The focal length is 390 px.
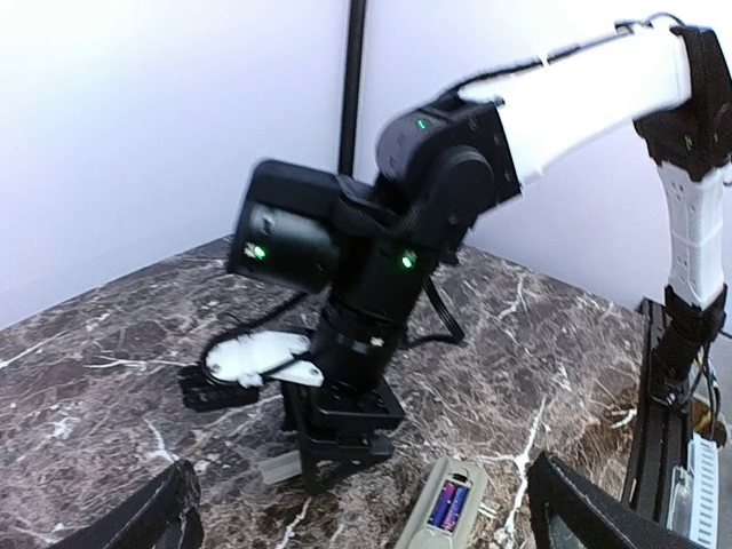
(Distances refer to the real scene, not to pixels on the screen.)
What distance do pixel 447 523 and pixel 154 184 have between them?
24.21 inches

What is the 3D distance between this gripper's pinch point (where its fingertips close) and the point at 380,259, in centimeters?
14.4

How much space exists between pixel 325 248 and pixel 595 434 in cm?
35.4

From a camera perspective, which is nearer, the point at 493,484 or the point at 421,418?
the point at 493,484

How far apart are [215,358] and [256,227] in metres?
0.099

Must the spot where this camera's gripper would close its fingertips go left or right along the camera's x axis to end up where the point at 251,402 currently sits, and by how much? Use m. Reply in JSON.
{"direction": "left", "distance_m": 0.072}

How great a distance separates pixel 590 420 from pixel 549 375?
79 millimetres

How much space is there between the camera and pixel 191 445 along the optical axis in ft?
1.026

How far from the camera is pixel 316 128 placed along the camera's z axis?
0.829 metres

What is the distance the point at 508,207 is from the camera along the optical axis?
742mm

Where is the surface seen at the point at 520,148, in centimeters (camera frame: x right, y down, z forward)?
(9.2, -7.2, 19.9)

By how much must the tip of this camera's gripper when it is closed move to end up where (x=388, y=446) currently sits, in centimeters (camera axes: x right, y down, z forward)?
(2.0, 6.5, 16.5)

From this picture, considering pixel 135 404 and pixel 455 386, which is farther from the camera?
pixel 455 386

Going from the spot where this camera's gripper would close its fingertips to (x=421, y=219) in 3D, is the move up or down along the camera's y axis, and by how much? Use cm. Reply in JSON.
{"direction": "up", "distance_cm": 8.3}

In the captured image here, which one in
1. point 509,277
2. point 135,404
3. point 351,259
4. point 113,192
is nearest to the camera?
point 351,259

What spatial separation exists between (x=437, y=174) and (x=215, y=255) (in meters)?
0.517

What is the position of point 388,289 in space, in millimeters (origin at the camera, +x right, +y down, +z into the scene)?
(19, 8, 229)

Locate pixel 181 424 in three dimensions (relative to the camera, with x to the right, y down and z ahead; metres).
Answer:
(-0.167, 0.142, 0.331)

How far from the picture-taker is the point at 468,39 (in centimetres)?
65.7

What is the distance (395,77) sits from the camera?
0.793 metres

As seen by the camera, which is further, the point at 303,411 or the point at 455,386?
the point at 455,386

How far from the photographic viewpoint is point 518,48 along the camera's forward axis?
0.604 m

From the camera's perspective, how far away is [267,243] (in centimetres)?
20.1

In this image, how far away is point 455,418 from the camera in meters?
0.369

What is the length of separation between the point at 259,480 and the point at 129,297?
350 millimetres

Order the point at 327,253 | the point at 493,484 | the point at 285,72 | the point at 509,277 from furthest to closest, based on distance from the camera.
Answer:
1. the point at 285,72
2. the point at 509,277
3. the point at 493,484
4. the point at 327,253

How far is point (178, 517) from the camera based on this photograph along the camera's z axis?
0.079 meters
